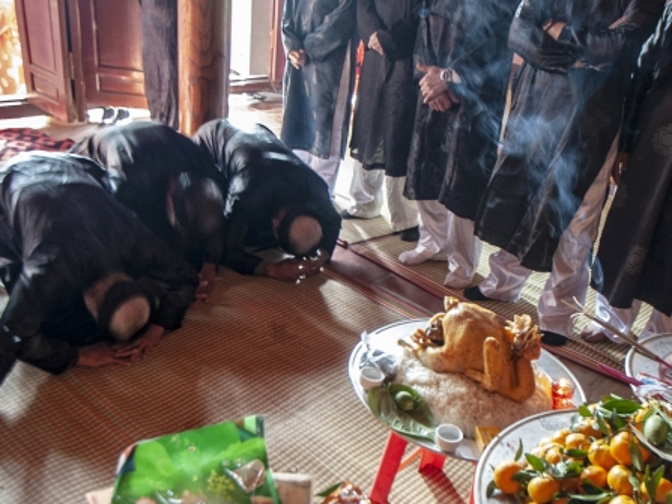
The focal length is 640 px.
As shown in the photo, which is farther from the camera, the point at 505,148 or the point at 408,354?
the point at 505,148

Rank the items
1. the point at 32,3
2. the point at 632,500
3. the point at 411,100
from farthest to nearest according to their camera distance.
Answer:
1. the point at 32,3
2. the point at 411,100
3. the point at 632,500

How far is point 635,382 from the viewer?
6.72ft

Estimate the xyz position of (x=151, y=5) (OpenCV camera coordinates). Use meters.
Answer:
(-1.42, -1.89, 5.23)

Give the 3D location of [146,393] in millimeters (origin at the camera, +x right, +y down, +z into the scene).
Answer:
(-814, 619, 2770)

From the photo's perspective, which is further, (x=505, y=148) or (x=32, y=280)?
(x=505, y=148)

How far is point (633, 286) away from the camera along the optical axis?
324 cm

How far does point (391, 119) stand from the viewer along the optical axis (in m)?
4.13

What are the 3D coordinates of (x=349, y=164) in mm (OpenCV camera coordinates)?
(125, -719, 5542)

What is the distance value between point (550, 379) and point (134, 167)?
7.93ft

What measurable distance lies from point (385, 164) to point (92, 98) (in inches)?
132

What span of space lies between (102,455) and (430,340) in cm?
131

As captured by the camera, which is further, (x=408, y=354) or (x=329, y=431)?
(x=329, y=431)

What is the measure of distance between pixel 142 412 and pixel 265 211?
1.44 meters

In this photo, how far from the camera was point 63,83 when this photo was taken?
19.9 feet

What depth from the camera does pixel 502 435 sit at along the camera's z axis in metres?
1.68

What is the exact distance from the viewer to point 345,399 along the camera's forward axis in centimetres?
285

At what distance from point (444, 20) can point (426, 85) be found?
355mm

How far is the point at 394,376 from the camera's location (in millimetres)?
2122

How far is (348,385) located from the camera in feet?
9.59

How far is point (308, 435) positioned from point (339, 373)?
47cm

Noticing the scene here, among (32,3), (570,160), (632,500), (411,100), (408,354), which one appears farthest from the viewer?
(32,3)

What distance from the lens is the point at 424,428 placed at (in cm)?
191
